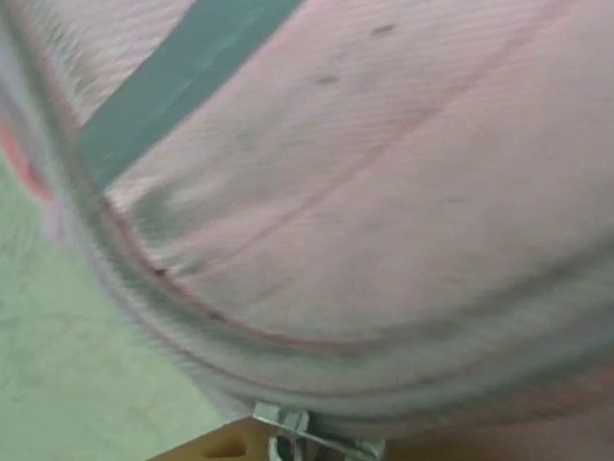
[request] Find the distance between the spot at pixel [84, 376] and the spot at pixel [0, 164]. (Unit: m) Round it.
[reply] I get 0.11 m.
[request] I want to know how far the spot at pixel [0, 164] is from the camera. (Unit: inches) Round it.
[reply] 12 in or so.
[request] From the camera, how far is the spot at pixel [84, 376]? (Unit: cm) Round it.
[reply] Depth: 26 cm.
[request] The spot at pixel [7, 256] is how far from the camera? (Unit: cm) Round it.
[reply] 29 cm or so.
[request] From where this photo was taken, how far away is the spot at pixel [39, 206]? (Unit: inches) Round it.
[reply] Approximately 11 in.
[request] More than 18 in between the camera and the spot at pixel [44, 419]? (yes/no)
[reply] No.
